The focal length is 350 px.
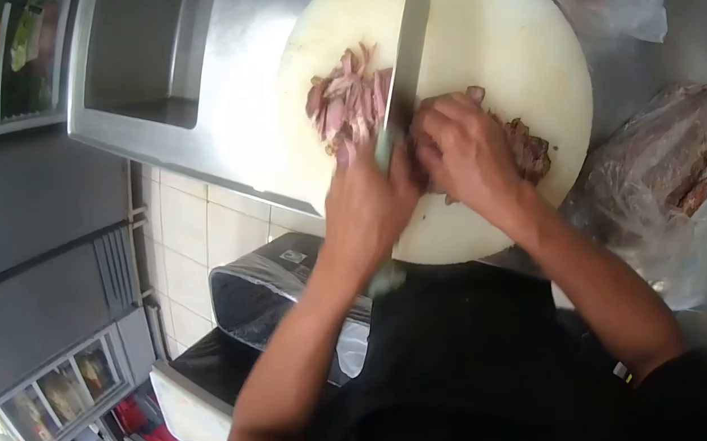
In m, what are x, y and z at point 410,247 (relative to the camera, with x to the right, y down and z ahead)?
(0.067, 0.033, 0.406)

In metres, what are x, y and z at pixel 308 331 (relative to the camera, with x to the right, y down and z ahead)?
(-0.040, 0.098, 0.295)

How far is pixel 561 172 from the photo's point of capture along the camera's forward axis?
32.1 cm

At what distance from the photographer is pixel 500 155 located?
0.958 ft

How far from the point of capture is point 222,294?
1.179m

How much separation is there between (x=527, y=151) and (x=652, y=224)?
0.607 feet

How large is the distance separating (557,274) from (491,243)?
0.389ft

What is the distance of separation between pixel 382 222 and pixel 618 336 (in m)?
0.239

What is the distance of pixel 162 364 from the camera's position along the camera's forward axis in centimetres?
90.1

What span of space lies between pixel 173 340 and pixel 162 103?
175.4cm

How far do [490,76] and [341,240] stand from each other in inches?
8.99

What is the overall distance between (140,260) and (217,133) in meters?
1.669

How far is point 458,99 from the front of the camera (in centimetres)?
30.8

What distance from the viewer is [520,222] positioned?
0.919 ft

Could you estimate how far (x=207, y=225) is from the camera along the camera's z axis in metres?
1.646

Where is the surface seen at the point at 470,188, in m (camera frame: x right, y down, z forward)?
(0.103, -0.027, 0.293)

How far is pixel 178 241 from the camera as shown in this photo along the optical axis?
1.762 meters

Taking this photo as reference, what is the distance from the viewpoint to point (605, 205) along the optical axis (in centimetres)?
32.5
